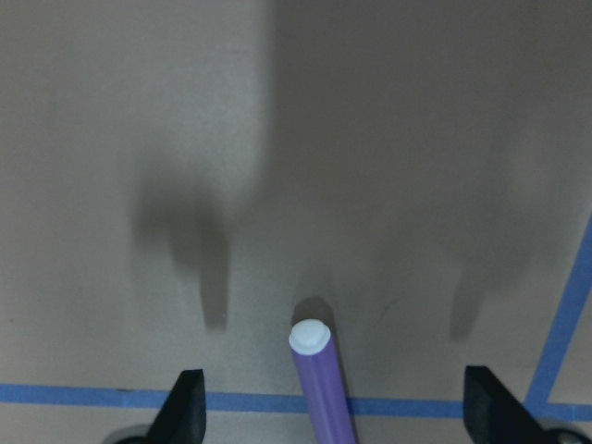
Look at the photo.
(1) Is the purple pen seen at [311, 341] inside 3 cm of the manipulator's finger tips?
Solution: Yes.
